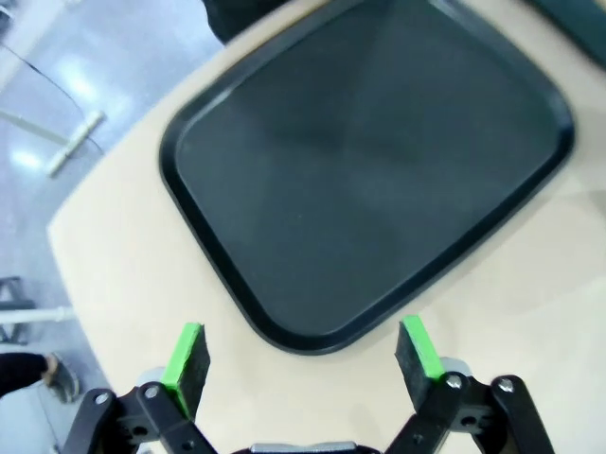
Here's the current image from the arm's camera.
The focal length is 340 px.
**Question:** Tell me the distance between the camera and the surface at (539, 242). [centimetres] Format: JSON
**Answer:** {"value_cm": 23.3}

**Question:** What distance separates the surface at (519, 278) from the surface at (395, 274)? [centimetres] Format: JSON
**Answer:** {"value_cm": 10.3}

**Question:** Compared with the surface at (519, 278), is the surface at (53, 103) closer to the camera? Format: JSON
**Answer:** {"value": false}

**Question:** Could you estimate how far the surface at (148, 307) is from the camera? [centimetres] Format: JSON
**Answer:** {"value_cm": 30.1}

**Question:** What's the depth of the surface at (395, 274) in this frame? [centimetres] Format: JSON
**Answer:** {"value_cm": 25.4}

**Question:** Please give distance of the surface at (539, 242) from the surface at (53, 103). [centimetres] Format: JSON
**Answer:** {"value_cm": 248.2}

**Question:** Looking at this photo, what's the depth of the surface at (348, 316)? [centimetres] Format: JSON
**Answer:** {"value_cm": 25.8}

